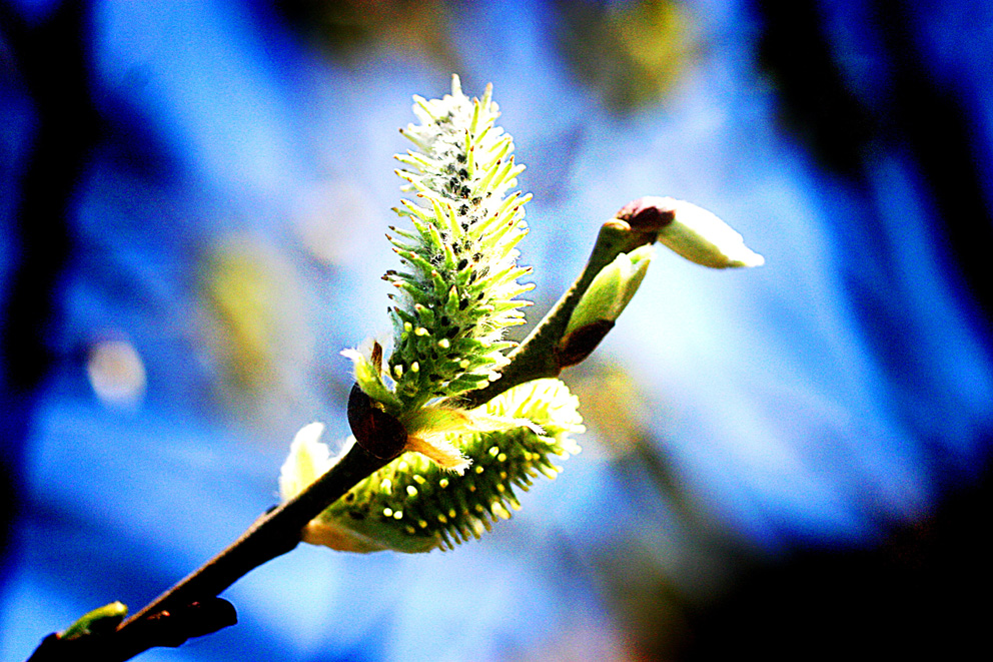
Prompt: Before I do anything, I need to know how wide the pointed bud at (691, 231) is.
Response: roughly 0.005 meters

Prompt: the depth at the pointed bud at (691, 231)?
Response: roughly 0.089 meters

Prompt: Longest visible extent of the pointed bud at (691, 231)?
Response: roughly 0.014 meters

